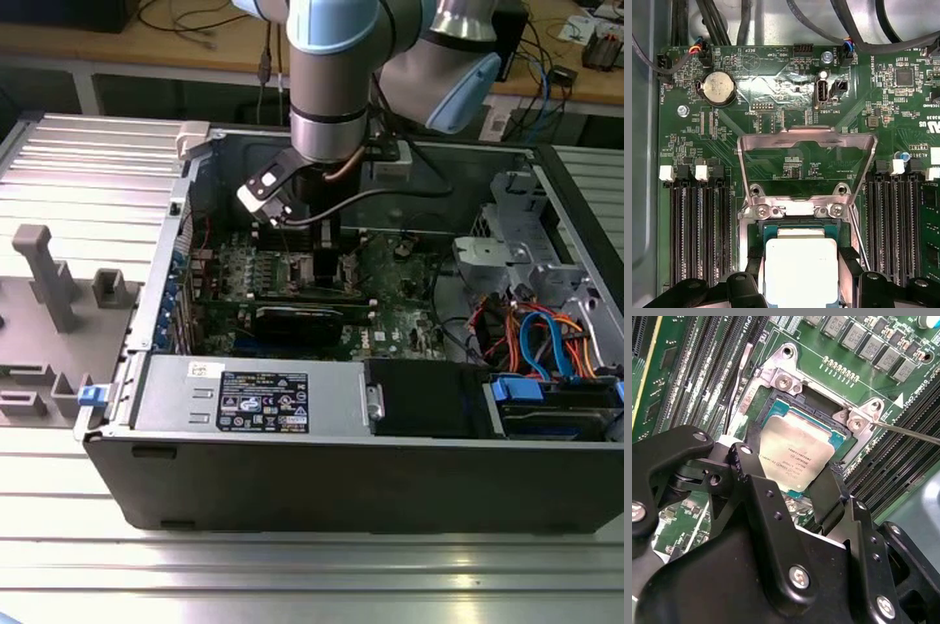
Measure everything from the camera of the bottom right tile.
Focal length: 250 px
The camera sees the cpu at pixel x=796, y=452 at a depth of 14.5 cm.
The range from the camera to the green circuit board at pixel x=665, y=387 is 13.0 cm.
The scene depth at pixel x=848, y=522 is 11.0 cm.
